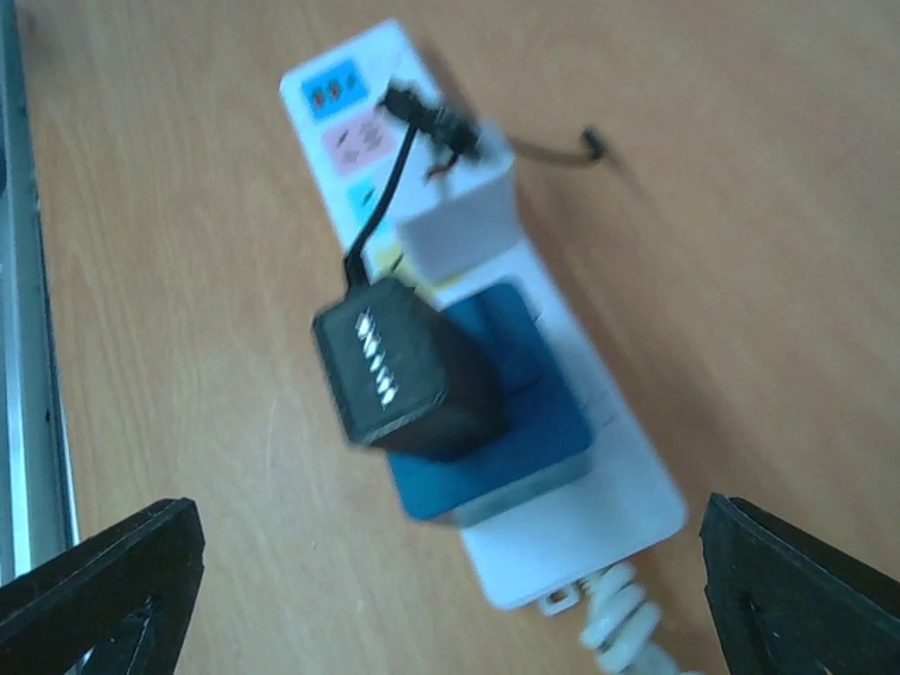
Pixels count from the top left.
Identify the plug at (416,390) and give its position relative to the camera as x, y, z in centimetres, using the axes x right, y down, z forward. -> [-0.6, 1.2, 11.4]
